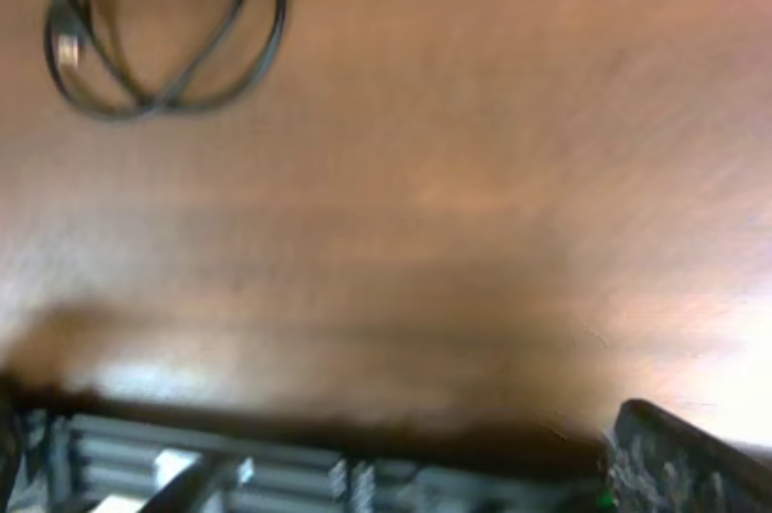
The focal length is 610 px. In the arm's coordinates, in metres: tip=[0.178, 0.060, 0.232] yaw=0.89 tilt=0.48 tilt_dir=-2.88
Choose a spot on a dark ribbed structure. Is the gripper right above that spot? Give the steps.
Dark ribbed structure: pixel (210, 468)
Where the gripper would land: (504, 202)
Error right in the picture ≈ -0.170 m
Error up in the picture ≈ -0.181 m
Picture right, in the arm's axes = (cos(yaw), sin(yaw)) = (cos(0.89), sin(0.89)) = (0.629, 0.777)
Picture up, in the arm's axes = (-sin(yaw), cos(yaw)) = (-0.777, 0.629)
Move = error right × picture right + error up × picture up = -0.170 × (0.629, 0.777) + (-0.181) × (-0.777, 0.629) = (0.034, -0.246) m
Target = tip + move = (0.178, 0.060) + (0.034, -0.246) = (0.212, -0.186) m
Distance to move = √(0.034² + (-0.246)²) = 0.248 m
Lined up (within 0.02 m)? 0.248 ≥ 0.02, so no
